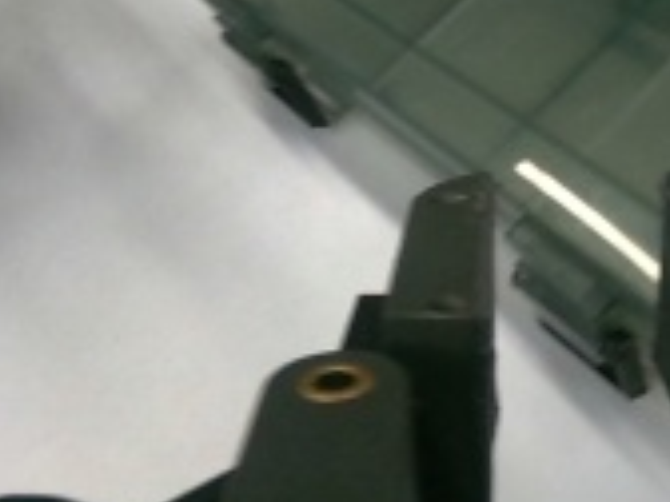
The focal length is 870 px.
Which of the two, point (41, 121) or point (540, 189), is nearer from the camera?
point (540, 189)

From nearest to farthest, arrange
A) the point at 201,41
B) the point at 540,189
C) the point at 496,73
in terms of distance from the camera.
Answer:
1. the point at 540,189
2. the point at 496,73
3. the point at 201,41

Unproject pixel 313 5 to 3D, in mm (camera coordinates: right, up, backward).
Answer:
(-4, 56, -204)

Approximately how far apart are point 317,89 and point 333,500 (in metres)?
0.175

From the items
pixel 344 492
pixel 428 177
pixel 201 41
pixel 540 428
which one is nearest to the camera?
pixel 344 492

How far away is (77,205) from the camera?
0.275 metres

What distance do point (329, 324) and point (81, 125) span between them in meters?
0.127

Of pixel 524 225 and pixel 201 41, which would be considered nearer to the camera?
pixel 524 225

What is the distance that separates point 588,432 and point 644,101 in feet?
0.215

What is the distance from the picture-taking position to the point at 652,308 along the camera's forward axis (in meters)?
0.130

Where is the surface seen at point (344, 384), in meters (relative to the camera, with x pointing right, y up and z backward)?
(0.001, -0.011, -0.074)

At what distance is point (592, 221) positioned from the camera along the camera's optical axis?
138 millimetres

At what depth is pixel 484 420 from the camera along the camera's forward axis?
76mm

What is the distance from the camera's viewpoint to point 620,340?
14.3 centimetres

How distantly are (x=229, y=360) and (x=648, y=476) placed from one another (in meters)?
0.105

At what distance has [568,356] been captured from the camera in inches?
6.87

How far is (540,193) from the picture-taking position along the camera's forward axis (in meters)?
0.145

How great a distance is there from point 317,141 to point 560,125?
69mm

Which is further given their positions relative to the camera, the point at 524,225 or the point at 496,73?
the point at 496,73

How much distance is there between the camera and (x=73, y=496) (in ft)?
0.725

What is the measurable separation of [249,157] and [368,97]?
76 millimetres

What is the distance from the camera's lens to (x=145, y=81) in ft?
0.950

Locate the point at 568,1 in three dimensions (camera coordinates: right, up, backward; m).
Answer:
(0.053, 0.057, -0.191)
